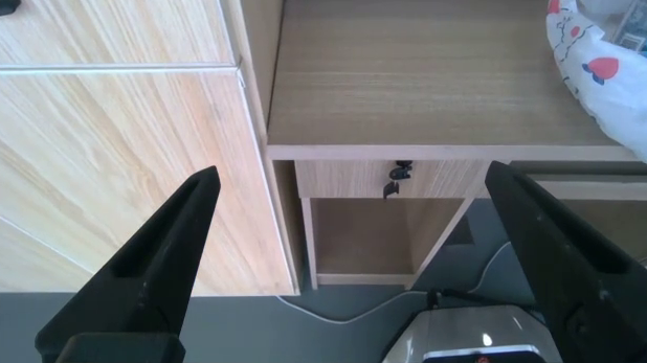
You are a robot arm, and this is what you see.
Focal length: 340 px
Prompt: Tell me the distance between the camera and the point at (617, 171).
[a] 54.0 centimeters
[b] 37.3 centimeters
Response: a

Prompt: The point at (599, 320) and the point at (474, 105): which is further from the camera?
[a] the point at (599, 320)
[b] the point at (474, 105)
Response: b

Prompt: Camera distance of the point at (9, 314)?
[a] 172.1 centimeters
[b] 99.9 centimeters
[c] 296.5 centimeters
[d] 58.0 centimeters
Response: b

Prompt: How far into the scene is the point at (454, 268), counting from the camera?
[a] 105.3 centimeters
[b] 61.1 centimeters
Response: a

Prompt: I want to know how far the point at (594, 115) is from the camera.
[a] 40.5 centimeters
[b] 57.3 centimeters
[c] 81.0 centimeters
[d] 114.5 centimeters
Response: a

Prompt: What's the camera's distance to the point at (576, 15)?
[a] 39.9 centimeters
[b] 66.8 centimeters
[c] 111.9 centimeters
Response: a

